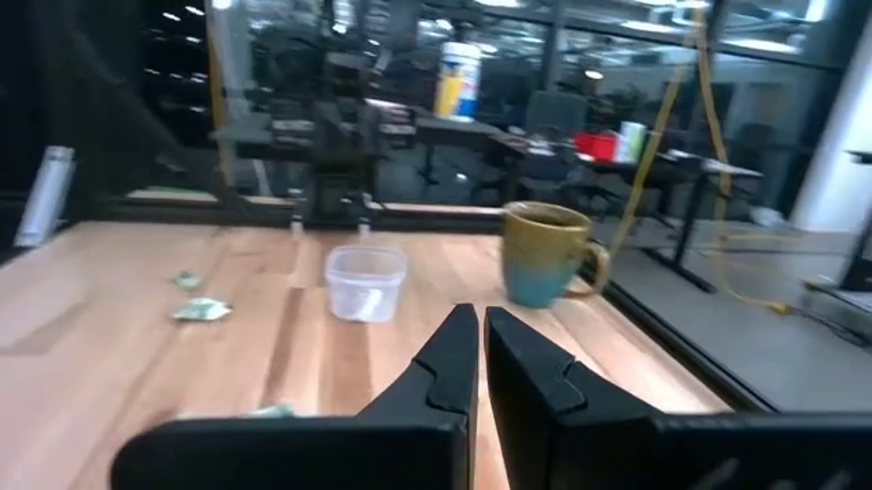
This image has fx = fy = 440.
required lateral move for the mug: right
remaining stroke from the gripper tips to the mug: 0.369 m
